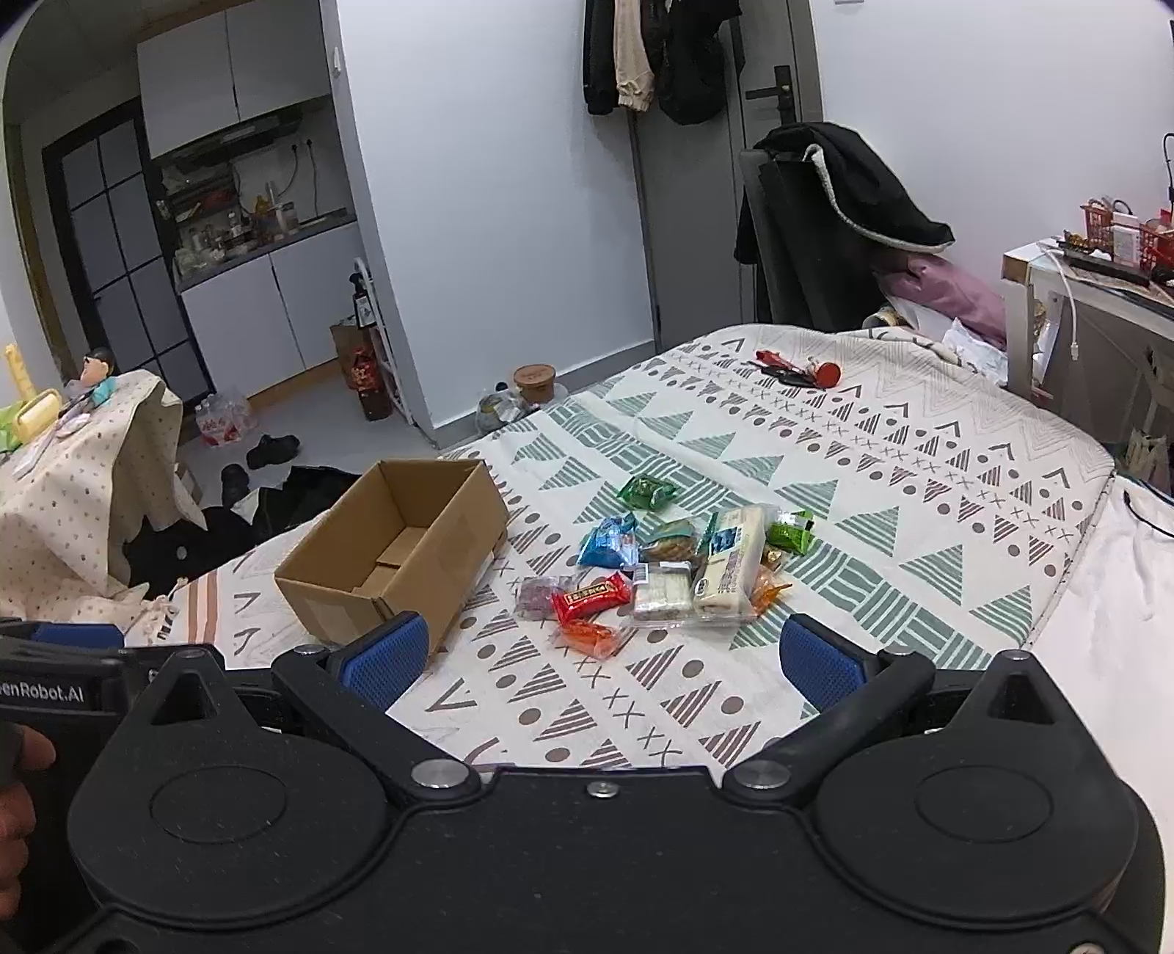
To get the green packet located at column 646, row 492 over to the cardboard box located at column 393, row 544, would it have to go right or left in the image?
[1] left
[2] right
[1] left

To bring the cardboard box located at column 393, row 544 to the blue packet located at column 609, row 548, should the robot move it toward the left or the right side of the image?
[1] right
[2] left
[1] right

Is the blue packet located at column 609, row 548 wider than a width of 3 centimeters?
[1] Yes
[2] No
[1] Yes

